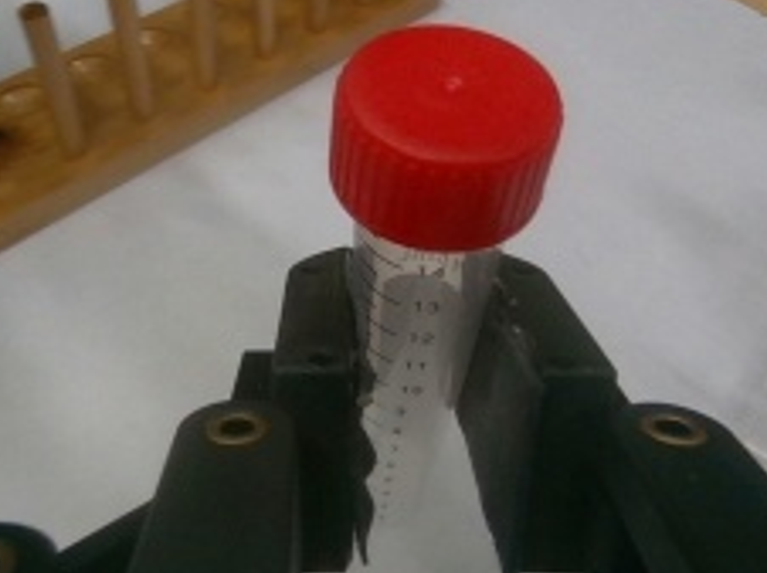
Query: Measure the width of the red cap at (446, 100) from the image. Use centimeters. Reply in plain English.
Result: Somewhere near 1.7 cm.
